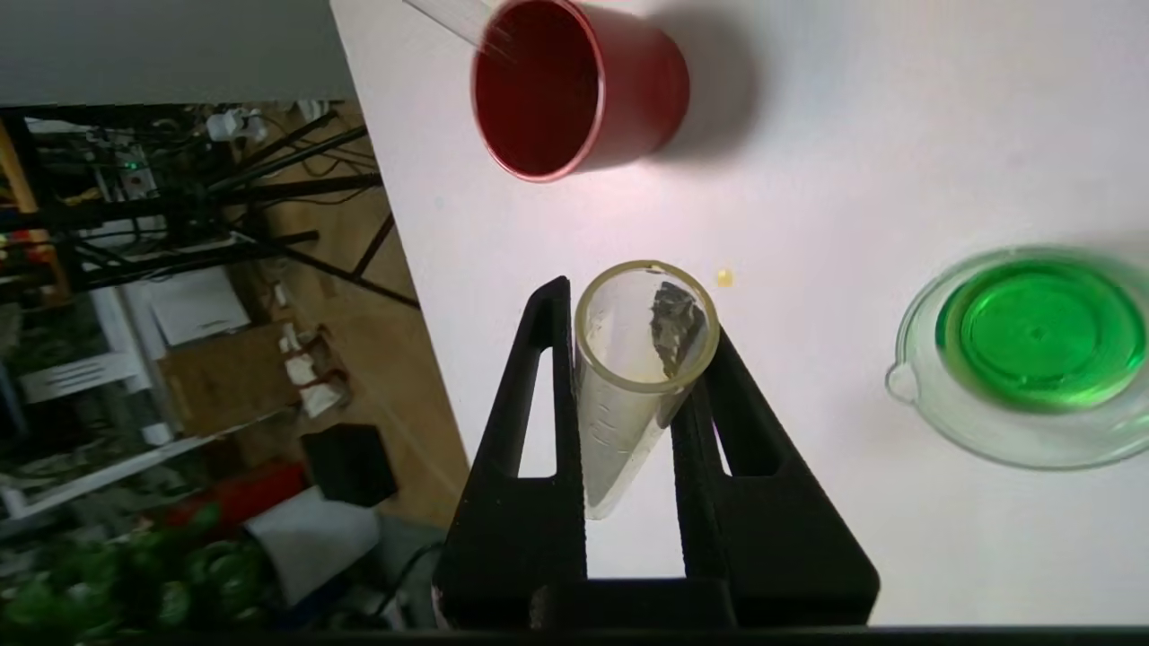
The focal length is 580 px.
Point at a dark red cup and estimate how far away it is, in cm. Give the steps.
Pixel: (580, 79)
Opposite edges: (472, 91), (688, 91)
Size in the image = 688 - 472 = 216 px
Physical size ≈ 11.3 cm
Distance from the camera = focal length * physical size / size in the image = 580 * 11.3 / 216 = 30.3 cm
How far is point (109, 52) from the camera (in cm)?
58.5
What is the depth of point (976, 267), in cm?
25.4
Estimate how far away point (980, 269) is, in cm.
25.3
